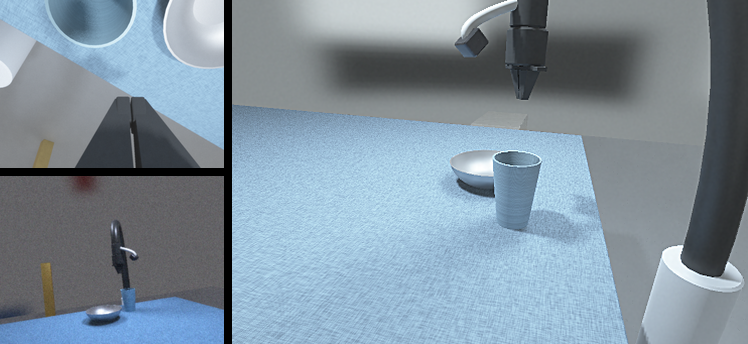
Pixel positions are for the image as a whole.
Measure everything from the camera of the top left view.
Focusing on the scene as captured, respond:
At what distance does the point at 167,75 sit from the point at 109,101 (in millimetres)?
1471

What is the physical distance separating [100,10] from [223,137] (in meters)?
0.514

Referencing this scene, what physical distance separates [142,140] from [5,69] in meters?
0.328

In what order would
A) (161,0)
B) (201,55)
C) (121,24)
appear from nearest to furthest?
(121,24)
(161,0)
(201,55)

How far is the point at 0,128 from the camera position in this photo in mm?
2222

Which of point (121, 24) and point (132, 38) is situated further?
point (132, 38)

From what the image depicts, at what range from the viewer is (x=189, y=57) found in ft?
0.917

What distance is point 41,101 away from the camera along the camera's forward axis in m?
1.831

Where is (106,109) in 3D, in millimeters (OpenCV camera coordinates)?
(-58, 275, 1903)

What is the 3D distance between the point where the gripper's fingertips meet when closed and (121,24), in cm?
10.3

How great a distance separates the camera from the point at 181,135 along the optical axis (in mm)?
2254

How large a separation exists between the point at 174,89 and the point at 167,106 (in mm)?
57

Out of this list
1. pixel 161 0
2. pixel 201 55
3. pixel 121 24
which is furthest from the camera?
pixel 201 55

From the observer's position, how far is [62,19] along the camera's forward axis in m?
0.174

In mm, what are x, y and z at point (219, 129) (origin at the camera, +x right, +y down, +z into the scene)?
(296, 125, 491)

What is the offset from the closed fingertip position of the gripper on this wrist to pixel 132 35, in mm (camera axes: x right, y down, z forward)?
(24, -92, 191)

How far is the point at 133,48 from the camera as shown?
0.314 meters

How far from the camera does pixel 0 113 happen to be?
198.5 centimetres

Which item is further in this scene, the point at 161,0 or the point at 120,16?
the point at 161,0

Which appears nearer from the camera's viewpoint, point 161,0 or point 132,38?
point 161,0

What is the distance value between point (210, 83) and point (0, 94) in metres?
1.925

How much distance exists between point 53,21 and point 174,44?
0.589 ft

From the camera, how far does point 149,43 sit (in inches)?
12.04

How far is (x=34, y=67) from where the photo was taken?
150.7 cm

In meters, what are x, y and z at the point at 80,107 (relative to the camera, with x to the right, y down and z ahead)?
(-0.336, 0.251, 1.887)
